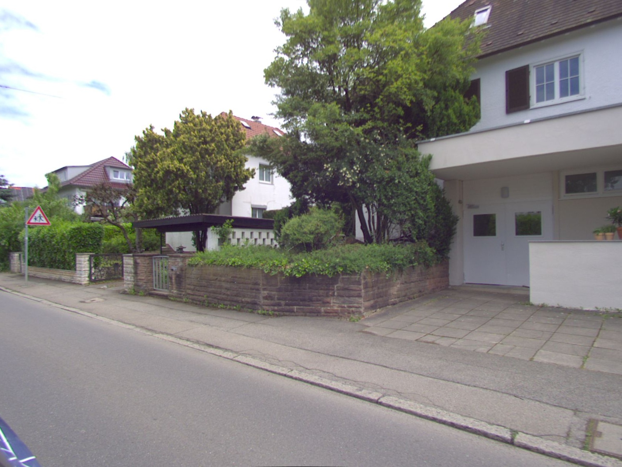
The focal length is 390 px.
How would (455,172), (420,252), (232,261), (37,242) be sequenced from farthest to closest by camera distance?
1. (37,242)
2. (455,172)
3. (420,252)
4. (232,261)

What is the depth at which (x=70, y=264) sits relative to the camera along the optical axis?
15350 mm

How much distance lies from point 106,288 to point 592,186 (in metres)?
14.3

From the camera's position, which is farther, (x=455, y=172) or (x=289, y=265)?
(x=455, y=172)

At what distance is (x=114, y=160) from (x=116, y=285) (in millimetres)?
33762

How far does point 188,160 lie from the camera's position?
17.4m

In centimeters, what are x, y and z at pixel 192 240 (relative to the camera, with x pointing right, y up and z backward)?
(-636, -37, -2068)

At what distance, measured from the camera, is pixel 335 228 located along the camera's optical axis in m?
8.53

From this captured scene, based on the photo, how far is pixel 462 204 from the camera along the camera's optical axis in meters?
10.8

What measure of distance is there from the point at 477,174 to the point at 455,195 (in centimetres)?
75

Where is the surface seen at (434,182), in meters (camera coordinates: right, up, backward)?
(2.97, 1.18, -9.37)

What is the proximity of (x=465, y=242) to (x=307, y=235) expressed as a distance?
5.19 metres

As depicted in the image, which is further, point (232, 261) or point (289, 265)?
point (232, 261)

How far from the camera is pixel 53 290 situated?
1342cm

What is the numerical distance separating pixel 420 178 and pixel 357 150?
1.73 m

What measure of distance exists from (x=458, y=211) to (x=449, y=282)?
188 centimetres

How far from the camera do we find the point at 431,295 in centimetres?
911

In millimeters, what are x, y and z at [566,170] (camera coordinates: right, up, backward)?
(6109, 1464, -9398)

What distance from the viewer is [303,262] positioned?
7.63 meters

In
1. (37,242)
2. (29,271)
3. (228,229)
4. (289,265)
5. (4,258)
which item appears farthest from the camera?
(4,258)

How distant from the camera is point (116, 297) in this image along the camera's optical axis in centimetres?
1120

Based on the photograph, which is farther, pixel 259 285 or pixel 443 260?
pixel 443 260

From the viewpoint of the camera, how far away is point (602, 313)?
22.2 feet
